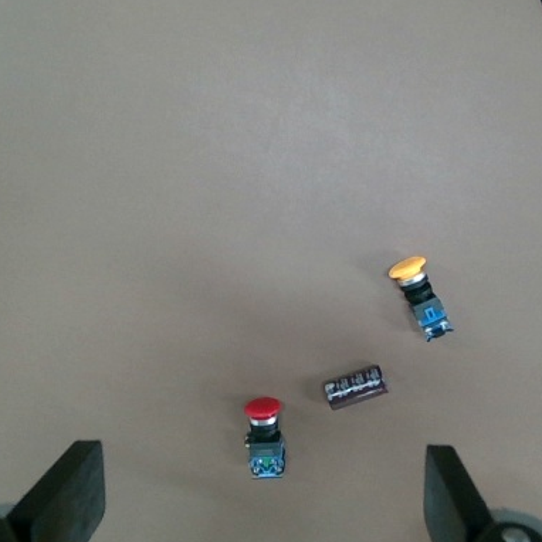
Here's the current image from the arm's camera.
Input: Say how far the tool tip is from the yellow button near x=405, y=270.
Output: About 38.9 centimeters
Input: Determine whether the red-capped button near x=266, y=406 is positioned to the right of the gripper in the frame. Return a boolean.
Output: False
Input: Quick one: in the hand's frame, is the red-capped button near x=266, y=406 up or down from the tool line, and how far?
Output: Down 14.0 centimeters
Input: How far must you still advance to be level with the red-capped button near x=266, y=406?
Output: About 39.3 centimeters
